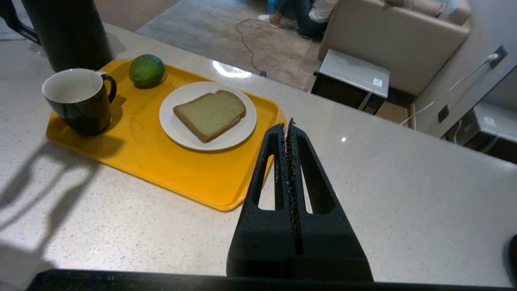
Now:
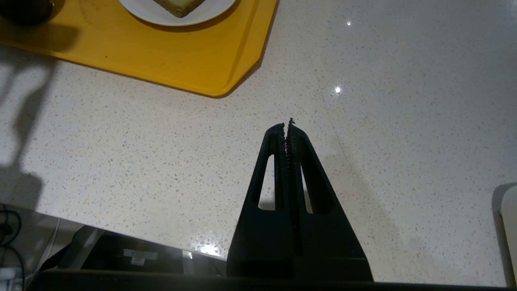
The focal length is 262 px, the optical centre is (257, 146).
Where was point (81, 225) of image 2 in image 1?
out of view
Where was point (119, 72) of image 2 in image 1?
[148, 180]
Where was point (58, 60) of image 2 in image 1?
[101, 163]
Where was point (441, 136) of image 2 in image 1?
[412, 269]
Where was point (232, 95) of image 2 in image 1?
[236, 211]
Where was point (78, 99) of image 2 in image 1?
[109, 198]
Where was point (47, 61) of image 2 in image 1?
[93, 164]
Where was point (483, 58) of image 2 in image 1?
[443, 202]
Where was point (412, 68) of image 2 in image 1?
[386, 204]
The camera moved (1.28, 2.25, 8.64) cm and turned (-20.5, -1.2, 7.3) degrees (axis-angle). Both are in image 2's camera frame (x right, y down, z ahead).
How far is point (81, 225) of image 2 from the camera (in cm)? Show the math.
In image 1: out of view, so can't triangulate
Depth ≈ 30.5 cm
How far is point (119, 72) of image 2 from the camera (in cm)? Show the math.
In image 1: (148, 180)
Lens distortion: small
Without the rotation = (148, 180) rotated by (20.5, 1.2, -7.3) degrees = (153, 99)
Disparity in x = 153 − 119 = 34 px
Pixels from centre = 153 − 257 = -104 px
Depth = (focal length × move right − pixels from centre × move ahead) ÷ disparity = (262 × 1.28 − (-104) × 8.64) ÷ 34 = (335.36 − (-898.56)) ÷ 34 = 1233.92 ÷ 34 = 36.3 cm
